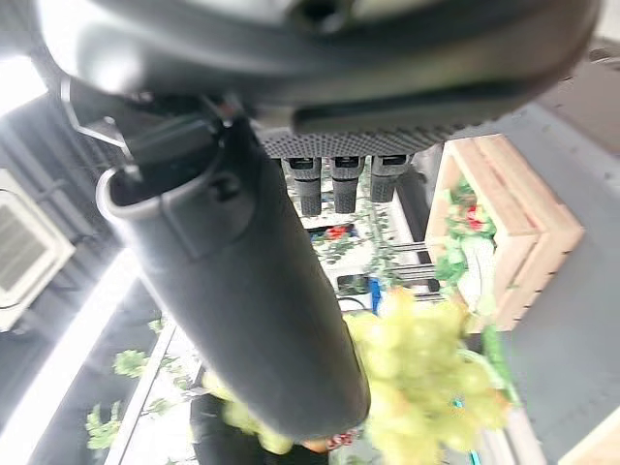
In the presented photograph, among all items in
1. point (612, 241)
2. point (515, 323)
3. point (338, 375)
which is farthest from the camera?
point (515, 323)

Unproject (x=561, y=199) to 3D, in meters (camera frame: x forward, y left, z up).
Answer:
(0.570, -0.493, 0.080)

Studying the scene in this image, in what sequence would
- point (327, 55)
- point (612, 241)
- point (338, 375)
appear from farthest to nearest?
point (612, 241), point (338, 375), point (327, 55)

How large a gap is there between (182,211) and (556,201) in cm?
69.5

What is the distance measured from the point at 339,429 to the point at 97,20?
0.349ft

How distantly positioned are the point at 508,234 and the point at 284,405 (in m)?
0.569

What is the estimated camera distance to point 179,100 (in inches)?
1.96

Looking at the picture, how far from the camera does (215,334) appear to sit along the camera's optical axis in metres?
0.062

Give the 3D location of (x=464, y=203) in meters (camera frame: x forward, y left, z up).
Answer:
(0.788, -0.420, 0.098)

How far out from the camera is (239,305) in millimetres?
60

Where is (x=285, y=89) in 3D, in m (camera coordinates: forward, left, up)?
(0.050, 0.004, 0.026)

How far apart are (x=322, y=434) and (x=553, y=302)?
2.538 ft

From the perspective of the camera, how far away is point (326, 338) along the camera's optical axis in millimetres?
72

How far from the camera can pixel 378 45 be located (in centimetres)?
4.5

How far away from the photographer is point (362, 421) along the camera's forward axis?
9.5 centimetres

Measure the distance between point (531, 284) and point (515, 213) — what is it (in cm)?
16.0

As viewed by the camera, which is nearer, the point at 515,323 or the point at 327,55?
the point at 327,55

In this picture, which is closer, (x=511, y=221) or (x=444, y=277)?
(x=511, y=221)

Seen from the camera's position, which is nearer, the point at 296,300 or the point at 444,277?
the point at 296,300

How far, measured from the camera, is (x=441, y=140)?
0.071 m

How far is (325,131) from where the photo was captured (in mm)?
65

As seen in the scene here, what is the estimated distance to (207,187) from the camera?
0.051m

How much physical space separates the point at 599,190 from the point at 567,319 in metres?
0.278
